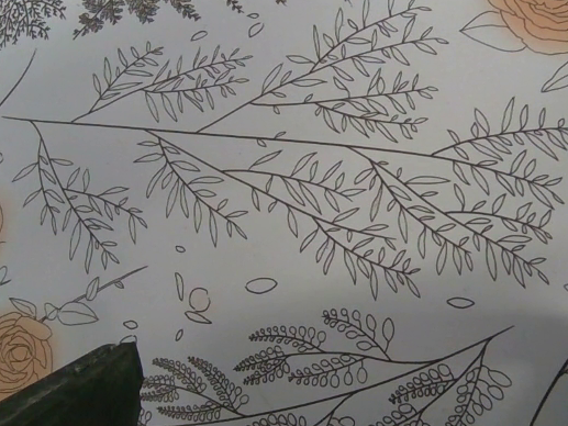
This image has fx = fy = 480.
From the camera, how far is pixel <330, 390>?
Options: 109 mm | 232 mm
109 mm
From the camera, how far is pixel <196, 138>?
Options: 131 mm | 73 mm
131 mm
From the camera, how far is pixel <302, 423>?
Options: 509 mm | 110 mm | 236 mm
110 mm
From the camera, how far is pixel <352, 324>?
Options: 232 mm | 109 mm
109 mm
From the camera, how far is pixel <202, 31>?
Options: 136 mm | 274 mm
136 mm
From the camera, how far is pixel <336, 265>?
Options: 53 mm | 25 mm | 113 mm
113 mm
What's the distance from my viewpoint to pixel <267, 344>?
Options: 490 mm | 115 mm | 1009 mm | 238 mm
115 mm
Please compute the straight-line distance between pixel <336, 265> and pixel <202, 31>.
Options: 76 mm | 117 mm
76 mm
